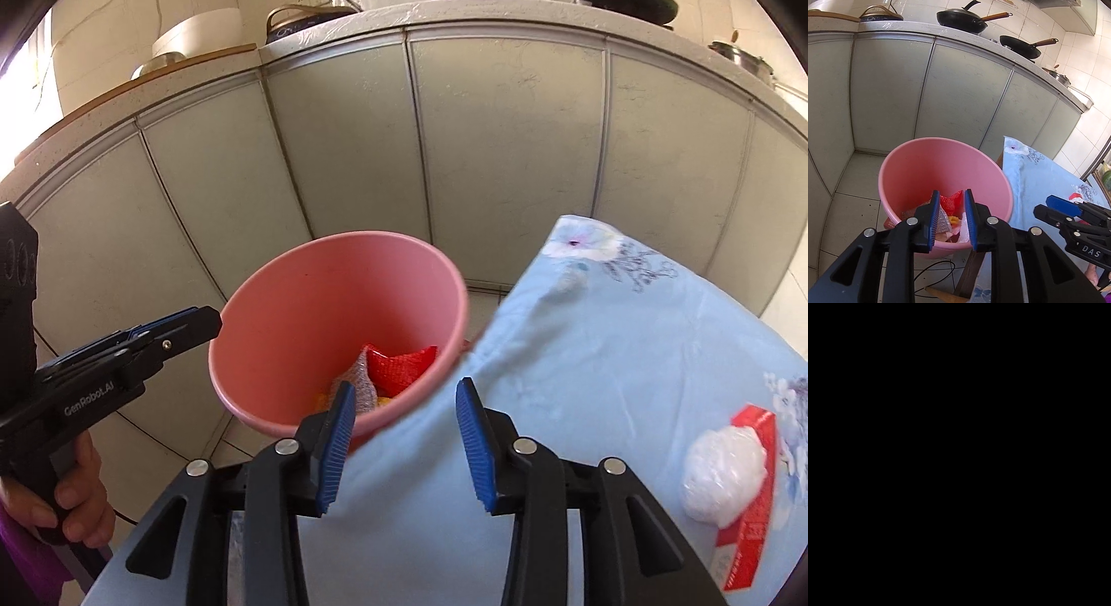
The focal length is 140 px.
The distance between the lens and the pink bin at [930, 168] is 12.9 inches.
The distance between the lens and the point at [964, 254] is 20.8 inches.
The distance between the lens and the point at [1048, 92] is 27.3 inches.
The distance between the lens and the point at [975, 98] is 26.7 inches.
